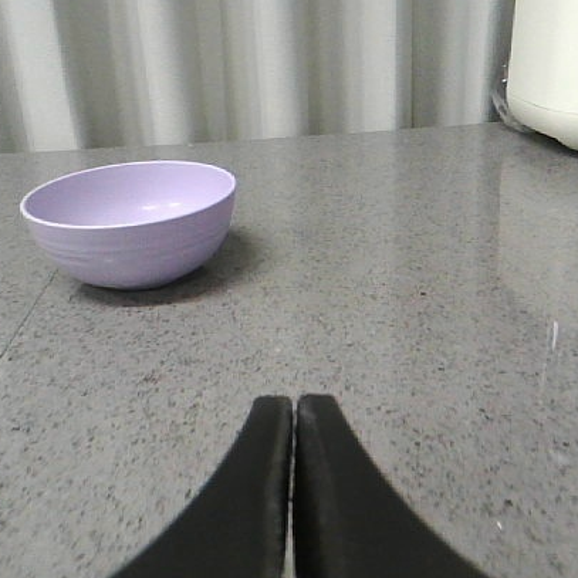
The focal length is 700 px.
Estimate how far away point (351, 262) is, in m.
0.466
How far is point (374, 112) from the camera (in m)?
0.810
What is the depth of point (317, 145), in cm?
75.5
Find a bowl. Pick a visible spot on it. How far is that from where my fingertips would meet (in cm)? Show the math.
Where the fingertips would meet: at (297, 446), depth ≈ 12.0 cm
Bowl: at (105, 212), depth ≈ 49.5 cm
Forward = object depth - fingertip depth = 49.5 - 12.0 = 37.5 cm
Right of the fingertips ≈ -13.4 cm
Down from the fingertips ≈ -7.1 cm
Straight-line distance = sqrt(forward^2 + right^2 + down^2) = sqrt(37.5^2 + (-13.4)^2 + (-7.1)^2) = 40.5 cm
